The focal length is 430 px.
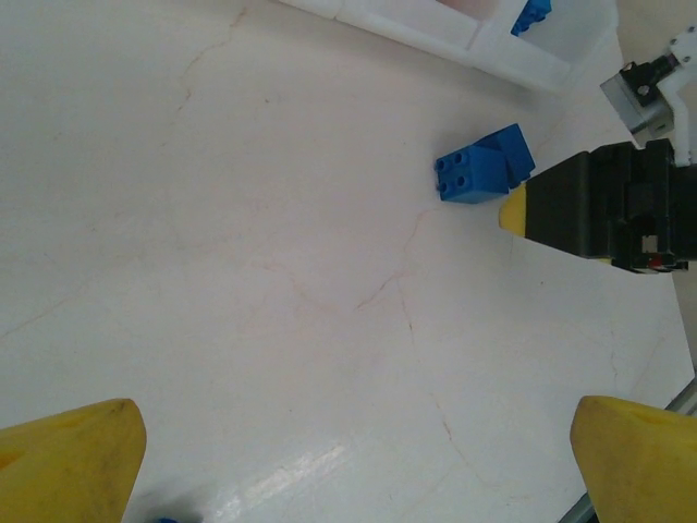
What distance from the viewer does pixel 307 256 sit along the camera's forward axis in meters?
0.245

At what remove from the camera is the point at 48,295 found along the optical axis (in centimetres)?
17.4

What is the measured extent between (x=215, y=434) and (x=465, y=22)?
0.292m

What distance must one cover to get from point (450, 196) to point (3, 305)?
0.257 m

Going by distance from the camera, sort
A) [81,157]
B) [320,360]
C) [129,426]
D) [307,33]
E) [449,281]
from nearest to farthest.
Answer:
[129,426] < [81,157] < [320,360] < [307,33] < [449,281]

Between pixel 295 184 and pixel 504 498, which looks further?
pixel 504 498

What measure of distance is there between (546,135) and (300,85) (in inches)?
10.45

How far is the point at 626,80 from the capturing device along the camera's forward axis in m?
0.258

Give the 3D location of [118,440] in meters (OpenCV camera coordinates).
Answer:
(-0.047, 0.036, 0.086)

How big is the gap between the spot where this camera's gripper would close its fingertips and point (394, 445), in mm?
189

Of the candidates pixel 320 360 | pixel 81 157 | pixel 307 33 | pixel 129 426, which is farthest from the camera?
pixel 307 33

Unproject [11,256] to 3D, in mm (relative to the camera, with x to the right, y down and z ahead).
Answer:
(-135, -2, 169)

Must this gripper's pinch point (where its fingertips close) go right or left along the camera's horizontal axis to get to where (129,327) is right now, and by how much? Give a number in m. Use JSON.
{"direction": "left", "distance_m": 0.100}

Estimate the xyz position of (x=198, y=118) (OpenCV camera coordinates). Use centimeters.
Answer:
(-7.7, -7.3, 21.9)

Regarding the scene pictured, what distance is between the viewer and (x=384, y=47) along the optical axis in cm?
30.0

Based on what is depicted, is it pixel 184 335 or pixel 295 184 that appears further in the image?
pixel 295 184

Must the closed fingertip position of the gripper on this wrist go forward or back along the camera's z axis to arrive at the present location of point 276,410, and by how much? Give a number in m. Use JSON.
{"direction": "forward", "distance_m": 0.130}

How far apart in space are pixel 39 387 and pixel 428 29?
284 mm

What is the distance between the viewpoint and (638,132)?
26.1 cm

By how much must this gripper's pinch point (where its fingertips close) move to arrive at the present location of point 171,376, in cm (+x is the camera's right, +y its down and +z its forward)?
(-8.4, 1.9, 10.3)

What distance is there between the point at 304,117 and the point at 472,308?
180 millimetres

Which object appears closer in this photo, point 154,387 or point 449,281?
point 154,387

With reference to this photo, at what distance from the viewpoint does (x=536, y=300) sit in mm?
364

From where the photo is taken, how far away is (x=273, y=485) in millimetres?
217

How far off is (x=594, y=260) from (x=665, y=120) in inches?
7.92

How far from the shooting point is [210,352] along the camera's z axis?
0.208 meters

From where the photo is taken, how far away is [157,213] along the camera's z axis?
0.202m
